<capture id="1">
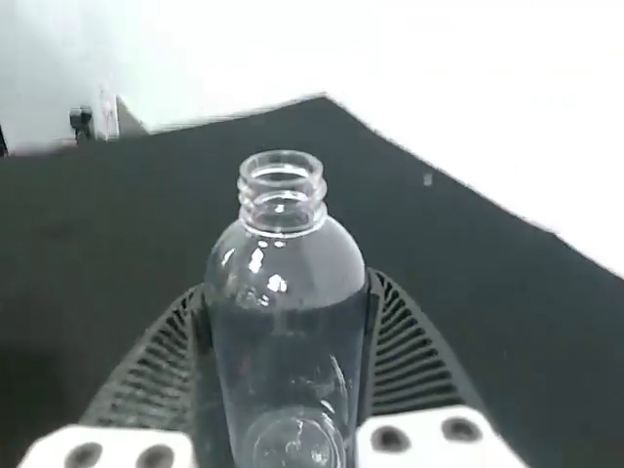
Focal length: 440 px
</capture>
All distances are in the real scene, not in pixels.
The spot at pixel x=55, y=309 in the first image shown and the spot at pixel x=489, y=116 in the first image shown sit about 37.4 cm from each other.
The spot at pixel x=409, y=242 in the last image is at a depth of 33.9 cm.
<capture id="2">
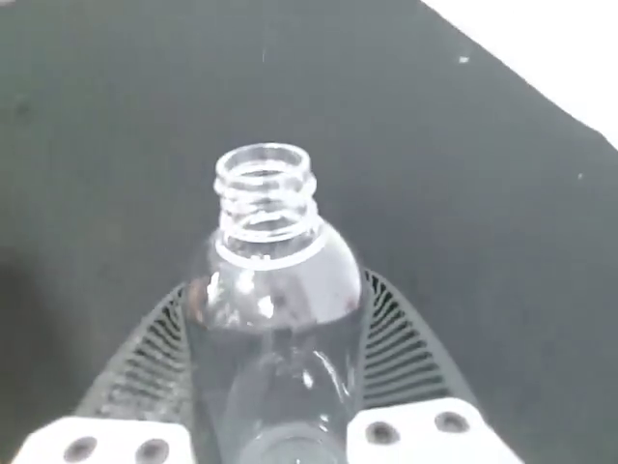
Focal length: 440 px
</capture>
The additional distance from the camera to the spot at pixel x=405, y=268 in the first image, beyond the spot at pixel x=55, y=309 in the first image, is 6.8 cm.
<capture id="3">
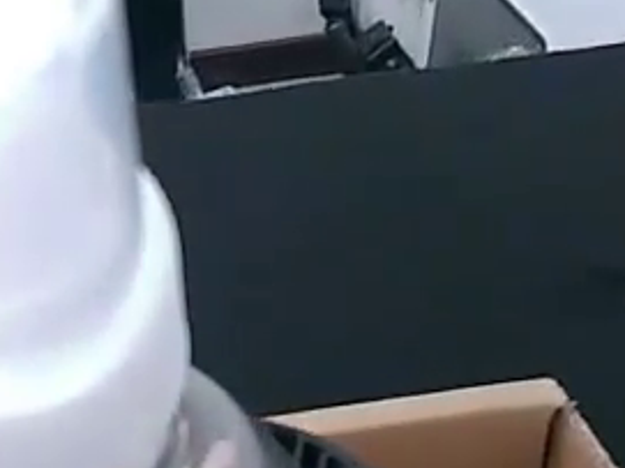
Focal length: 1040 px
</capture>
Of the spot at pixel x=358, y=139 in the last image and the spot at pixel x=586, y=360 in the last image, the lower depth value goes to the spot at pixel x=586, y=360 in the last image.
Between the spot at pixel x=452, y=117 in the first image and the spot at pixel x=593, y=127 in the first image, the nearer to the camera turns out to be the spot at pixel x=593, y=127 in the first image.
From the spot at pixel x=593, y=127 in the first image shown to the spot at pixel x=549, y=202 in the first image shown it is 7.1 cm.
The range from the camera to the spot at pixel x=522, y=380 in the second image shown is 19.6 cm.
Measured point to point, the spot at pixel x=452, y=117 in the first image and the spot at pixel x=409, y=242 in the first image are 16.4 cm apart.
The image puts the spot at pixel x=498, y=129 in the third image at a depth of 31.0 cm.
